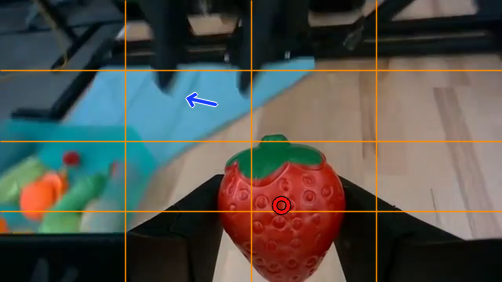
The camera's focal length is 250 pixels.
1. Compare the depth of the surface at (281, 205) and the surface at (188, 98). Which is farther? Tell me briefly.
The surface at (188, 98) sits farther back.
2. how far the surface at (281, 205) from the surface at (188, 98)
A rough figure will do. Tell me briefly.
About 0.38m, straight-line.
